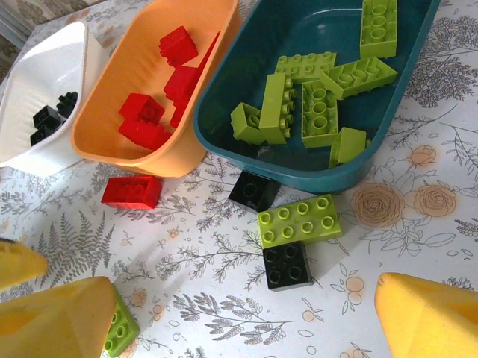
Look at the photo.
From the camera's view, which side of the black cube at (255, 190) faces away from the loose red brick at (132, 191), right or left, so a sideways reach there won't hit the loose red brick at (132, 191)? Right.
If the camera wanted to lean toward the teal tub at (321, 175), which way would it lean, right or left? Right.
